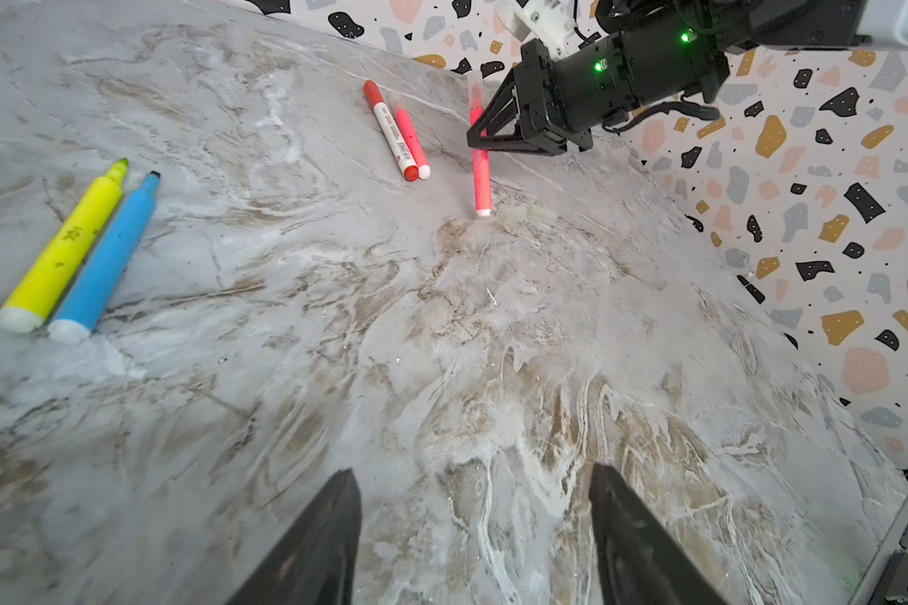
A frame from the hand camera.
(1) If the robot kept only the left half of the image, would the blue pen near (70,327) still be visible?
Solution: Yes.
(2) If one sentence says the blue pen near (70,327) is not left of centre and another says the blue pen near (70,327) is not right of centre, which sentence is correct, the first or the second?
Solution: The second.
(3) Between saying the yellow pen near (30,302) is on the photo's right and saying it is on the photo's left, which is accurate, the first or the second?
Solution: The second.
